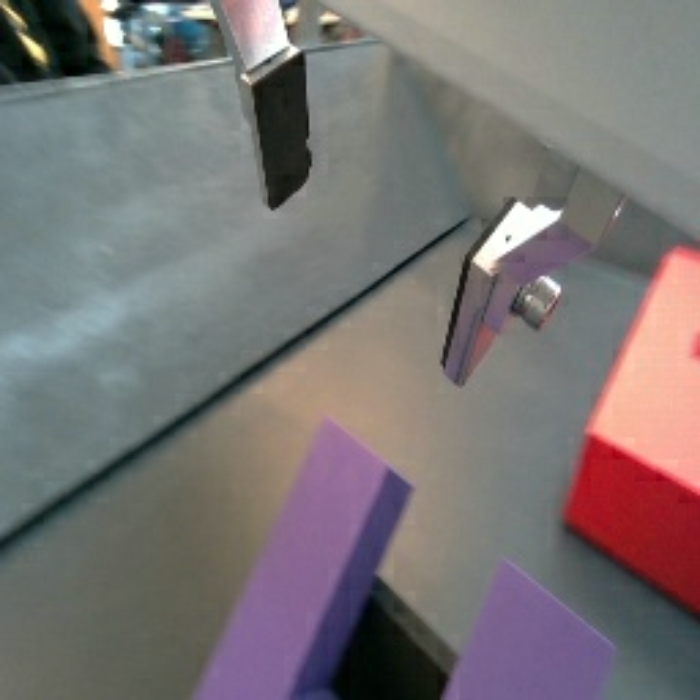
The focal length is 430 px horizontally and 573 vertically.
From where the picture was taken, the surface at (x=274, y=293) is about 0.359 m away.
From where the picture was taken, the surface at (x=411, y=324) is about 0.383 m away.
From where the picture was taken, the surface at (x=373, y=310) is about 0.399 m away.
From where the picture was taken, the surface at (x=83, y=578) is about 0.220 m away.
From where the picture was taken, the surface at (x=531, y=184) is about 0.485 m away.
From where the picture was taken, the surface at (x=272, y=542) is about 0.152 m away.
